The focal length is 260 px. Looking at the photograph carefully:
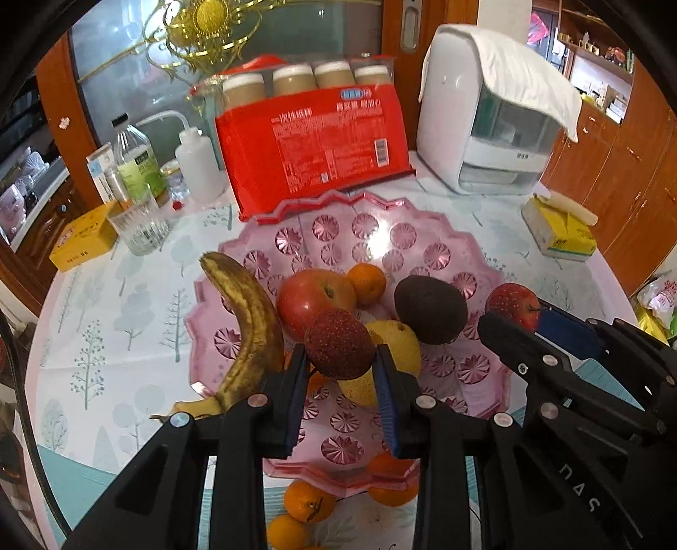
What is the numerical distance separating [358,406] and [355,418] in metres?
0.01

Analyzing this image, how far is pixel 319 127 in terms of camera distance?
0.29 metres

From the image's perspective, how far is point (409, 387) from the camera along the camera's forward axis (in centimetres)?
8.8

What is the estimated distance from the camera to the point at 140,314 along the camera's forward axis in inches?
10.24

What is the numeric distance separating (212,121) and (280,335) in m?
0.48

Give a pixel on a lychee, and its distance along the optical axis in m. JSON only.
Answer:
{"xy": [339, 344], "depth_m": 0.104}

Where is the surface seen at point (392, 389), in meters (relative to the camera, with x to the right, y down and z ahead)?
(0.019, 0.036, 0.085)

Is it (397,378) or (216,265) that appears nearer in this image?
(397,378)

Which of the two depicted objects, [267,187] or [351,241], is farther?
[267,187]

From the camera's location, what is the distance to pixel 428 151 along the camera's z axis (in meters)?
0.40

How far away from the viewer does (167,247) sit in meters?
0.33

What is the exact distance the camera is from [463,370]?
19.1 centimetres

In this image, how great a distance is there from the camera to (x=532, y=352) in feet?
0.27

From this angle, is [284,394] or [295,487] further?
[295,487]

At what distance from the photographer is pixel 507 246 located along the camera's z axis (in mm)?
327

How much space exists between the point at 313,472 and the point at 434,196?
0.41 meters

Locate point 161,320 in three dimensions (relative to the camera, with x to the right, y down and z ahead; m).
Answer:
(-0.208, 0.040, 0.257)

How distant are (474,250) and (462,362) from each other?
0.363 ft

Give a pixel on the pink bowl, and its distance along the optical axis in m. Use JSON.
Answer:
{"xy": [423, 237], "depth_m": 0.263}
